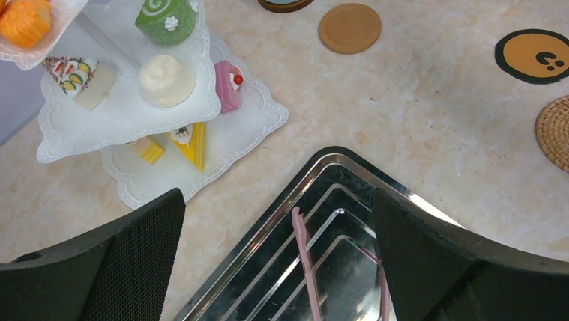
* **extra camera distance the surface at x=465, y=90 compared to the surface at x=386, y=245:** 28.5 centimeters
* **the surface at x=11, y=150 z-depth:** 52.0 centimeters
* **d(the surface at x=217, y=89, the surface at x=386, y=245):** 36.3 centimeters
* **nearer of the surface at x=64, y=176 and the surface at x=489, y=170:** the surface at x=489, y=170
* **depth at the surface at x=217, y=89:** 44.2 centimeters
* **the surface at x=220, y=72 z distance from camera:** 44.6 centimeters
